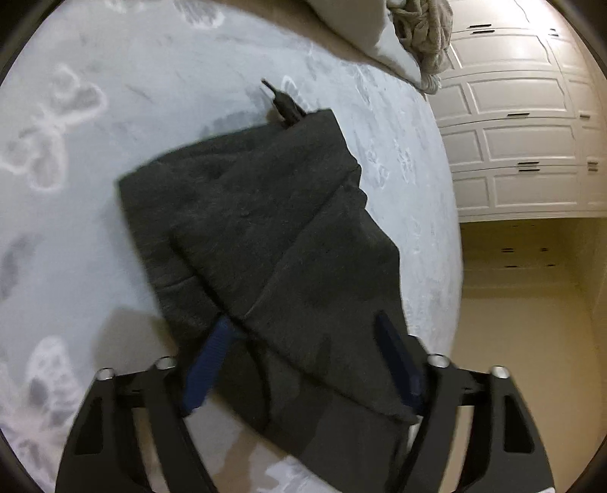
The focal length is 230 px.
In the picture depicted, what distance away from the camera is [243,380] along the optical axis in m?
0.121

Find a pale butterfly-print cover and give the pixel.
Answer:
(114, 114)

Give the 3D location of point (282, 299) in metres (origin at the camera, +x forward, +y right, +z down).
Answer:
(0.138, -0.013, 0.027)

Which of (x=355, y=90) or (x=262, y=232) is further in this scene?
(x=355, y=90)

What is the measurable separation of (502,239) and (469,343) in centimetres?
240.7

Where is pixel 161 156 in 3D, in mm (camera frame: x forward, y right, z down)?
(94, -71, -49)

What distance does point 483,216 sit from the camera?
1636mm

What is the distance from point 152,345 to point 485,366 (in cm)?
263.7

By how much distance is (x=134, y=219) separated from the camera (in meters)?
0.085

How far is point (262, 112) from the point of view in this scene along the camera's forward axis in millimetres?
144

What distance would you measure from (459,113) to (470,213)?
0.892 m

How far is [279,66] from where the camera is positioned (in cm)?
15.8

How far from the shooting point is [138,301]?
0.086 m

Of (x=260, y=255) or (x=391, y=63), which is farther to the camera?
(x=391, y=63)

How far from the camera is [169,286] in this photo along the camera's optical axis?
97 millimetres

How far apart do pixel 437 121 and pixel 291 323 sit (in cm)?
209.2

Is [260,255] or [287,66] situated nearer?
[260,255]

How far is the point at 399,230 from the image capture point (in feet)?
1.129
